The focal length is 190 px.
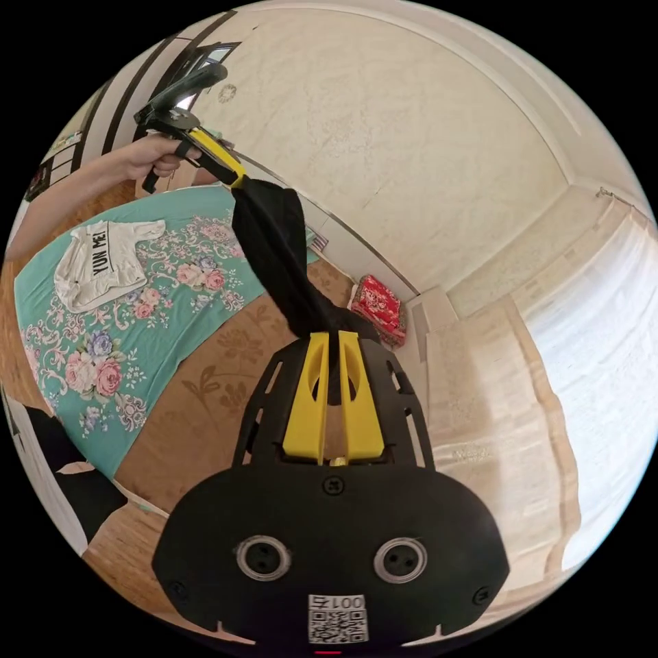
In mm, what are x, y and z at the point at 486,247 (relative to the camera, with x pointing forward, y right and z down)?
(1284, 1376, -790)

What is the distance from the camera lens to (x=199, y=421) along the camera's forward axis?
1.740 ft

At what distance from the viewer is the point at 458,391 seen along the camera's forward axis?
90.1 cm

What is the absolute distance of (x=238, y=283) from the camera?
0.936m

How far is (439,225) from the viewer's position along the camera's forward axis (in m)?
1.305

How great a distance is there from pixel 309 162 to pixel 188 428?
1.872 meters

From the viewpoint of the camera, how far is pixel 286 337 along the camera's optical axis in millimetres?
966

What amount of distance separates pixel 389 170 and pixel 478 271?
1.160 metres

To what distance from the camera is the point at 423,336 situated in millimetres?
1404

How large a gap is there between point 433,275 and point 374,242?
636mm

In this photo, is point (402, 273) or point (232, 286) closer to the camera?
point (232, 286)

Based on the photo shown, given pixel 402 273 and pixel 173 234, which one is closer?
pixel 173 234

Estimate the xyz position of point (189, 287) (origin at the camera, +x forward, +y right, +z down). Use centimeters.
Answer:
(73.6, -65.5, -22.6)

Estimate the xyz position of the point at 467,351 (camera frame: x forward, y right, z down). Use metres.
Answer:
(1.020, 0.840, 0.089)

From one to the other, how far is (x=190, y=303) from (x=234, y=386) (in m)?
0.415

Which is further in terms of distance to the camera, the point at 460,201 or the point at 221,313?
the point at 460,201

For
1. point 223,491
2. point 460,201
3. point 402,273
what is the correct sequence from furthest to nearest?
1. point 402,273
2. point 460,201
3. point 223,491

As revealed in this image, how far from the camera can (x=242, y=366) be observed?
0.746 m

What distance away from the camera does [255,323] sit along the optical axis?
0.890m

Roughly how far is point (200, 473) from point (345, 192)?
1.905 m

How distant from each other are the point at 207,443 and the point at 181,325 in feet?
1.514

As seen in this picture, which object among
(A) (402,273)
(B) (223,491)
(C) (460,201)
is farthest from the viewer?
(A) (402,273)

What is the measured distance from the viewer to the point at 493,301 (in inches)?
41.95
